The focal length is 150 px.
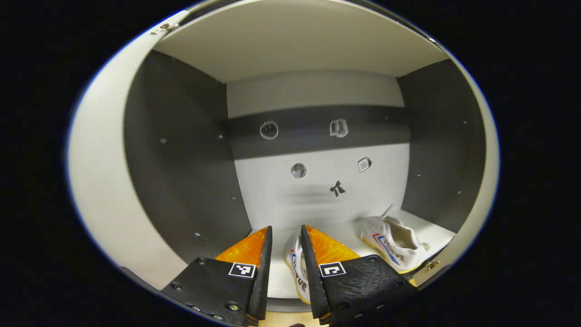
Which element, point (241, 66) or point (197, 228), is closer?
point (197, 228)

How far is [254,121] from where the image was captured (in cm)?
30.1

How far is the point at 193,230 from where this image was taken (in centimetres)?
15.1

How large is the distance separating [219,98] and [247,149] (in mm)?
155

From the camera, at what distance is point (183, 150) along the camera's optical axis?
165 millimetres

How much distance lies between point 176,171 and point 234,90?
0.252m

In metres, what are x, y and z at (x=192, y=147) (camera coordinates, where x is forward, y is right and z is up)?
(0.188, -0.150, 0.032)

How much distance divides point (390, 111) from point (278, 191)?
0.365 meters

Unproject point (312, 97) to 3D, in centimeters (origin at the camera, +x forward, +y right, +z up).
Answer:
(28.1, 5.1, 16.8)

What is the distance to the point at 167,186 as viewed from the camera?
125 millimetres

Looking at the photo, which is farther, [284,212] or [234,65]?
[284,212]

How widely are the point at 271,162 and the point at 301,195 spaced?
0.113 metres

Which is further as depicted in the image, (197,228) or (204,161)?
(204,161)

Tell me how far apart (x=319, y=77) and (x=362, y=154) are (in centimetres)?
22.5

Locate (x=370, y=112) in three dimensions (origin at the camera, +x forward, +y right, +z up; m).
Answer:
(0.281, 0.189, 0.140)

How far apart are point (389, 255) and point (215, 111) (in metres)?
0.434

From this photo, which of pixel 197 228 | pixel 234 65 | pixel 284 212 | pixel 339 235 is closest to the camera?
pixel 197 228

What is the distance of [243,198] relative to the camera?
1.177 feet

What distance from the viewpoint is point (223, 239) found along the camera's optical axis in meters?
0.225

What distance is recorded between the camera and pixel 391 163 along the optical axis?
12.18 inches

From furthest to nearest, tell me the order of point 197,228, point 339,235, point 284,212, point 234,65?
1. point 284,212
2. point 339,235
3. point 234,65
4. point 197,228

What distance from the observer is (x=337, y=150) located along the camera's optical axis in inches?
12.19

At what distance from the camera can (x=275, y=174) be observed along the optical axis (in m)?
0.333
